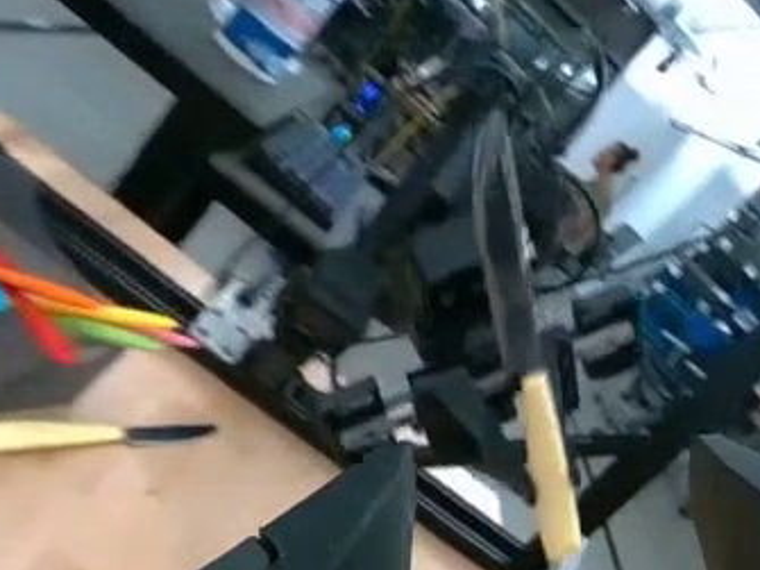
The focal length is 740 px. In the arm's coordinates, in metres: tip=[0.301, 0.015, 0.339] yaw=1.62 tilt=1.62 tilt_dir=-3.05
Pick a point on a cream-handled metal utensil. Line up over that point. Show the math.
Cream-handled metal utensil: at (538, 453)
Where the gripper would land: below the picture
Gap right in the picture ~ 0.076 m
Gap up in the picture ~ 0.206 m
Picture right, in the arm's axes = (cos(yaw), sin(yaw)) = (cos(1.62), sin(1.62)) = (-0.049, 0.999)
Picture up, in the arm's axes = (-sin(yaw), cos(yaw)) = (-0.999, -0.049)
Move = gap right * picture right + gap up * picture up = 0.076 * (-0.049, 0.999) + 0.206 * (-0.999, -0.049) = (-0.210, 0.066) m
New position = tip + move = (0.301, 0.015) + (-0.210, 0.066) = (0.091, 0.081) m
Distance to move = sqrt((-0.210)**2 + 0.066**2) = 0.220 m
Already lined up (within 0.02 m)? 0.220 >= 0.02, so no
